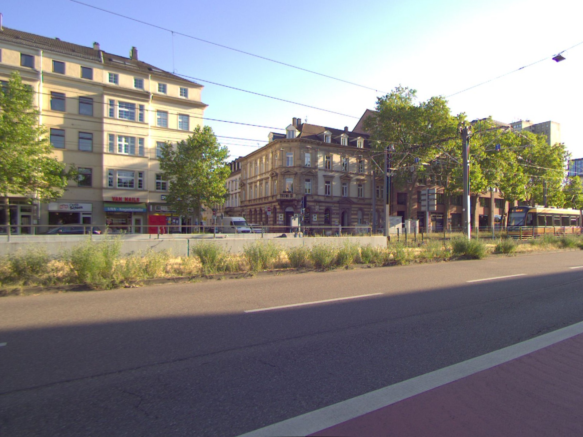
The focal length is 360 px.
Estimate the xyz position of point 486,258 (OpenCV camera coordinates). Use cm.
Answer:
(761, 148, 1354)

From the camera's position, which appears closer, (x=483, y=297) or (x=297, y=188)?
(x=483, y=297)

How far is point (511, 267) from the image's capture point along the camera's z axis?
11.0m

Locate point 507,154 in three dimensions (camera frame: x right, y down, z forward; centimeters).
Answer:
(3160, -892, 5074)

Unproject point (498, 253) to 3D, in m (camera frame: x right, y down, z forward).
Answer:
(8.97, 1.44, 15.04)

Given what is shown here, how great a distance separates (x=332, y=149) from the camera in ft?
178

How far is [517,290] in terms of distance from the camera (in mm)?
7510

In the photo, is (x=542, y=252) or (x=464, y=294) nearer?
(x=464, y=294)

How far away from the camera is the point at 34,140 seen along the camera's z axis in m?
29.4

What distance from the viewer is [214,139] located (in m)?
34.7

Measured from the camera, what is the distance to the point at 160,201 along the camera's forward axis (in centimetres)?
3999

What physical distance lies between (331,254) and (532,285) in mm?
5085

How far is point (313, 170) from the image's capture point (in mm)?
51933

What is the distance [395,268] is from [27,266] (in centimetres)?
901

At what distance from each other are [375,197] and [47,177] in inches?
1732

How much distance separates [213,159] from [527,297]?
32.2 m

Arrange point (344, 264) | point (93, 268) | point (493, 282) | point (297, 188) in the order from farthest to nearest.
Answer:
point (297, 188) → point (344, 264) → point (493, 282) → point (93, 268)

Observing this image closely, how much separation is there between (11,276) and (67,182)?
33.1 meters

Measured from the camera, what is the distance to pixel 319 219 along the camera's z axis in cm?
5298

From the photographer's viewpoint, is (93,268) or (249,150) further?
(249,150)

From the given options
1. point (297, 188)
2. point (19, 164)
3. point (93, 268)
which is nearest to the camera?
point (93, 268)

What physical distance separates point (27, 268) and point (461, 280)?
9.51 metres

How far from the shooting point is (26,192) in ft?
111
